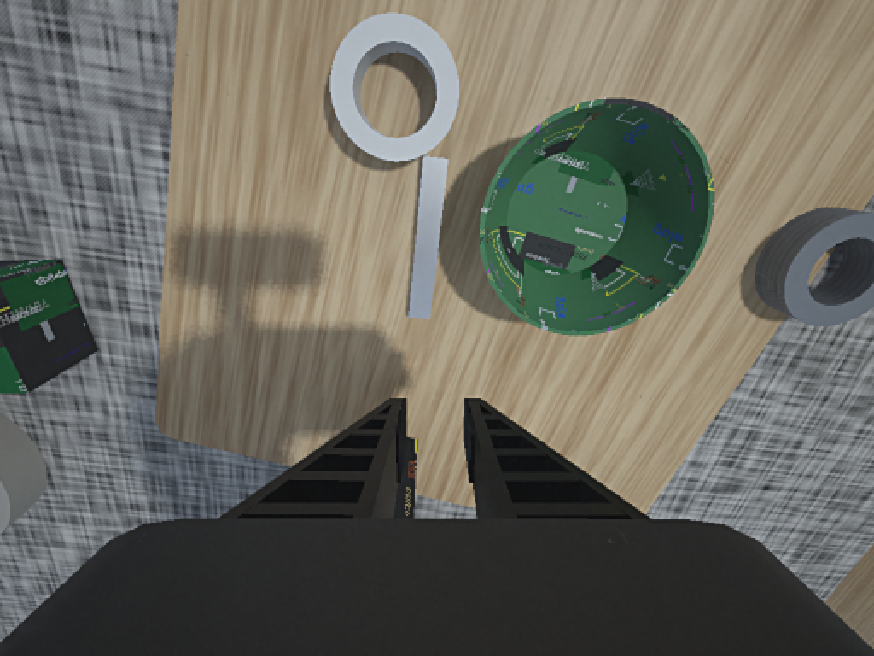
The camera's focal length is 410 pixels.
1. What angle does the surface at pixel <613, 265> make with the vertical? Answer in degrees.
28
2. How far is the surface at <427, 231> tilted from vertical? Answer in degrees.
90
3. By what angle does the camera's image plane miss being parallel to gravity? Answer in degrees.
66
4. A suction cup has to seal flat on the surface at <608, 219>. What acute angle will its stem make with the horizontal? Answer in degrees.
90
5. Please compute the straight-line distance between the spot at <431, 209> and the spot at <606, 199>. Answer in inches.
3.1
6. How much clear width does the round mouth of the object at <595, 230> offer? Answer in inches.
3.3
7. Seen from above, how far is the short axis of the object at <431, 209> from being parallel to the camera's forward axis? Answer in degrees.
84
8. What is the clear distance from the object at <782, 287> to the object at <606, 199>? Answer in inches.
2.4
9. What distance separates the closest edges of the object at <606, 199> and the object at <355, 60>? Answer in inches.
1.0
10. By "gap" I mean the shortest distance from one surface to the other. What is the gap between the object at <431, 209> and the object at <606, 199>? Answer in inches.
1.0
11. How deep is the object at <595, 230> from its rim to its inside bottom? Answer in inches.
1.4
